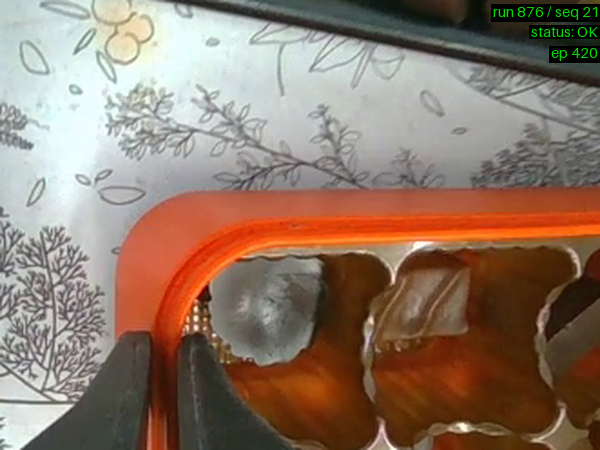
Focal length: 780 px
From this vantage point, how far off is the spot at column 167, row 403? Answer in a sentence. It's roughly 12.8cm from the lens.
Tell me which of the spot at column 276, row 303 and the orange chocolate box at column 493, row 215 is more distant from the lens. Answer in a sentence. It would be the spot at column 276, row 303.
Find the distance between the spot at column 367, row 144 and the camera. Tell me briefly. About 21.2cm.
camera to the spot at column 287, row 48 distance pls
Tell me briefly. Around 20.1cm.
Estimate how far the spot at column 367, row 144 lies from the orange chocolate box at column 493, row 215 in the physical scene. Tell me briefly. Looks like 5.7cm.
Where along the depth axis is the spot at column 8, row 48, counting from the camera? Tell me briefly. Roughly 17.6cm from the viewpoint.
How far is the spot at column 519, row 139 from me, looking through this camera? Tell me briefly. About 22.9cm from the camera.
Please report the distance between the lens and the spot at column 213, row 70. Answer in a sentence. That's 19.5cm.
